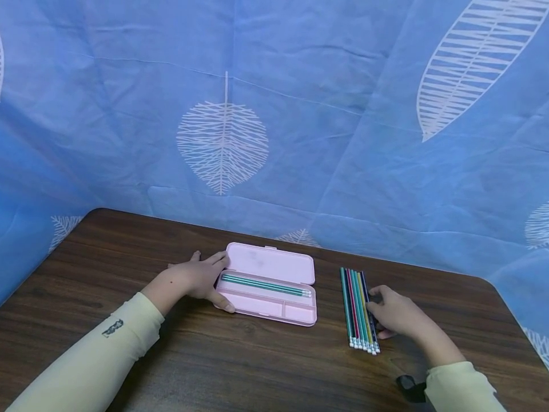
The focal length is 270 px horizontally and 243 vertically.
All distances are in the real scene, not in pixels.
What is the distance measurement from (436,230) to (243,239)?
404 millimetres

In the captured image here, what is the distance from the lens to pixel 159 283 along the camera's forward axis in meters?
0.403

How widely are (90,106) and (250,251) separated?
17.49 inches

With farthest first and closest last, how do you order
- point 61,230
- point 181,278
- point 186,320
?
1. point 61,230
2. point 186,320
3. point 181,278

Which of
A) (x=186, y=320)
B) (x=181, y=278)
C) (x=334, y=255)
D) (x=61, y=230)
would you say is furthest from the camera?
(x=334, y=255)

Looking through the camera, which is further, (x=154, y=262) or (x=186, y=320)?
(x=154, y=262)

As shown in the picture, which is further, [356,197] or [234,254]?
[234,254]

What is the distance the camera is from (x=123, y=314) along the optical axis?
13.91 inches

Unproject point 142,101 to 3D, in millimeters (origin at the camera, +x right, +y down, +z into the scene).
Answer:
(-204, -179, 398)

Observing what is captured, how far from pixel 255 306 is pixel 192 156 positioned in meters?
0.340

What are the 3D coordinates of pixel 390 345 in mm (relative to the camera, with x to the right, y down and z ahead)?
(214, 291, 550)

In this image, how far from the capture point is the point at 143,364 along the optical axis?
0.419m

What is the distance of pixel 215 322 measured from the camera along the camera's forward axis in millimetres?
498

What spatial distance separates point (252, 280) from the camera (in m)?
0.573

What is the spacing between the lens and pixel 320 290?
0.612m

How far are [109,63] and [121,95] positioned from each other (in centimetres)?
4.9

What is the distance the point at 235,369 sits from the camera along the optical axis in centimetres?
44.5

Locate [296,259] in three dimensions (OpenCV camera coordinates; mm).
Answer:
(48, 136, 640)

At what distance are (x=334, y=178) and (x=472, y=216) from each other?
277 mm

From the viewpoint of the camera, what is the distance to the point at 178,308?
0.500 meters

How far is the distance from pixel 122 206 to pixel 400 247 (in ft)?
2.165

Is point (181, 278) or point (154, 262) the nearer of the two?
point (181, 278)

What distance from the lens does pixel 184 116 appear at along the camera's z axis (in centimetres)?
42.7
